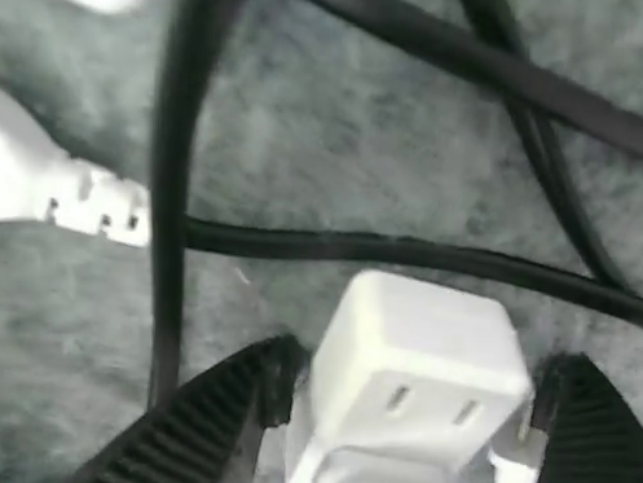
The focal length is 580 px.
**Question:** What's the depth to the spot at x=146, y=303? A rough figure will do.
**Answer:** 4 in

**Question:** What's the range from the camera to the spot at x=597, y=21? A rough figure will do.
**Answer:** 3 in

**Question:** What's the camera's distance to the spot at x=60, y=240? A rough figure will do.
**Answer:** 4 in

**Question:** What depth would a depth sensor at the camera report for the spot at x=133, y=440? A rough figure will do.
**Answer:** 4 in

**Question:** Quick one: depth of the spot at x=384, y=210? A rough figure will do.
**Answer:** 4 in

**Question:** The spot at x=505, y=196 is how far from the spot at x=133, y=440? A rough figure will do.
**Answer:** 3 in

